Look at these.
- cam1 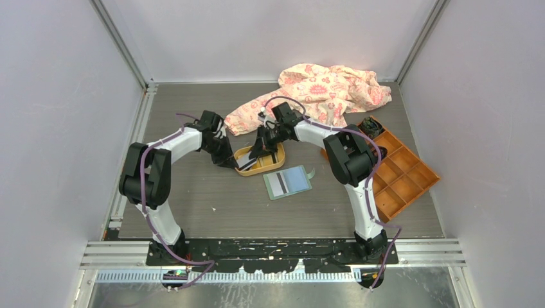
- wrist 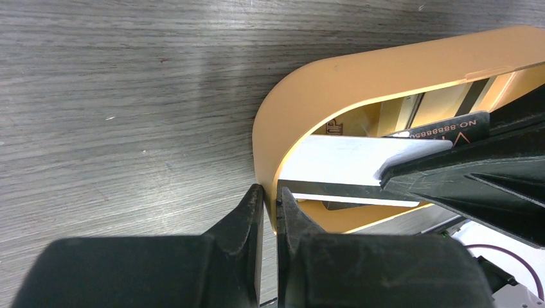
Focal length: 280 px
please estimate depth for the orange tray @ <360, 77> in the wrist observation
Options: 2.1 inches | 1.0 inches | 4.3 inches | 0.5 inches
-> 4.3 inches
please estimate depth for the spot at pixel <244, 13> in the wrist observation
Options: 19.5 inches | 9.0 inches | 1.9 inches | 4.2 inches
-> 4.2 inches
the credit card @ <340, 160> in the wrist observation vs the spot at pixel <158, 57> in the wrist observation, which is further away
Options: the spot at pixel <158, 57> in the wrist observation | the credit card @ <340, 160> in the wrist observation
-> the credit card @ <340, 160> in the wrist observation
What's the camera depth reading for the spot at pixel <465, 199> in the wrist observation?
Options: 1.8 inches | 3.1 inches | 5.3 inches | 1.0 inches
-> 5.3 inches
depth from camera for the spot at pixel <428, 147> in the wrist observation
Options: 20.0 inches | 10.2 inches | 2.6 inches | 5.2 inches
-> 5.2 inches
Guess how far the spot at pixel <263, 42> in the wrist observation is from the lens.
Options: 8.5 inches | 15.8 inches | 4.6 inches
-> 4.6 inches
